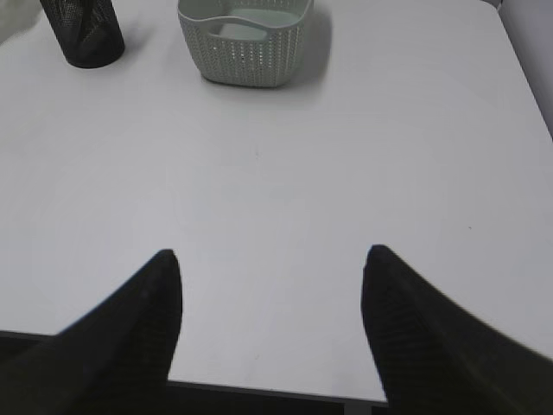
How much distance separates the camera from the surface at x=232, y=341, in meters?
0.327 m.
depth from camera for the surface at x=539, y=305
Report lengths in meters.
0.345 m.
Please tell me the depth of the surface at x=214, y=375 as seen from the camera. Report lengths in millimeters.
312 mm.
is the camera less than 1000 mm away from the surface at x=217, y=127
Yes.
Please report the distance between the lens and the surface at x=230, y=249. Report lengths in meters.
0.376 m.
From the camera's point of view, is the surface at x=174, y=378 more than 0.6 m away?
No.
